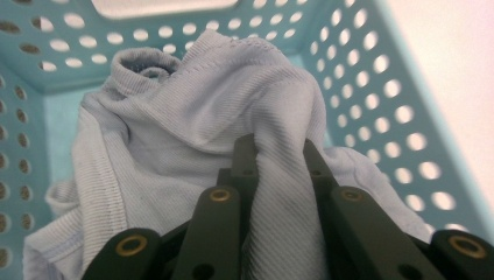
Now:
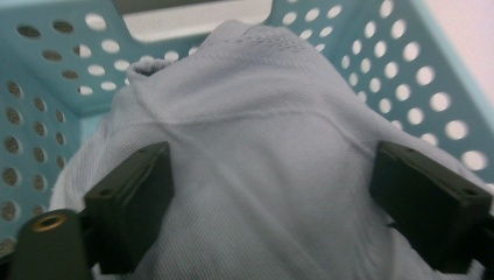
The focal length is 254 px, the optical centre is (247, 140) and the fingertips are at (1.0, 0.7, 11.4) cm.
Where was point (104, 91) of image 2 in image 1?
[69, 68]
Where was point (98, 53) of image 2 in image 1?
[61, 27]
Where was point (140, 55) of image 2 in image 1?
[107, 31]
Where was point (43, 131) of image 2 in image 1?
[1, 107]
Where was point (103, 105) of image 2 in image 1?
[69, 83]
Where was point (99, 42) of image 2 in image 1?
[62, 16]
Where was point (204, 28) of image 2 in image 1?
[176, 7]
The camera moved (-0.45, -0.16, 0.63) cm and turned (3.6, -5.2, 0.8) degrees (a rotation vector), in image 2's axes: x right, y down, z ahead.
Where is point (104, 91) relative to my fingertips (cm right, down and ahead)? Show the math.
Same point in image 1: (69, 68)
Lens distortion: small
With the camera's turn undone = (69, 68) rotated by (-3.6, 5.2, -0.8) degrees = (103, 91)
Disparity in x = 103 - 104 = -1 px, too small to triangulate
Depth by eye ≈ 16.4 cm
Right of the camera = (x - centre x) · depth / focal length = (104 - 247) · 16.4 / 254 = -9.2 cm
Down from the camera = (y - centre y) · depth / focal length = (91 - 140) · 16.4 / 254 = -3.2 cm
From the fingertips = (right, down, depth) - fingertips = (-9.2, -3.2, 16.4) - (1.0, 0.7, 11.4) = (-10.2, -3.9, 5.0) cm
Would closing now pinch that exact spot? no
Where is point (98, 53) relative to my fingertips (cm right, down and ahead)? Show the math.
Same point in image 1: (61, 27)
Lens distortion: small
With the camera's turn undone = (61, 27) rotated by (-3.6, 5.2, -0.8) degrees = (97, 54)
Disparity in x = 97 - 98 = -1 px, too small to triangulate
Depth by eye ≈ 13.8 cm
Right of the camera = (x - centre x) · depth / focal length = (98 - 247) · 13.8 / 254 = -8.1 cm
Down from the camera = (y - centre y) · depth / focal length = (53 - 140) · 13.8 / 254 = -4.7 cm
From the fingertips = (right, down, depth) - fingertips = (-8.1, -4.7, 13.8) - (1.0, 0.7, 11.4) = (-9.1, -5.4, 2.4) cm
Would closing now pinch that exact spot? no
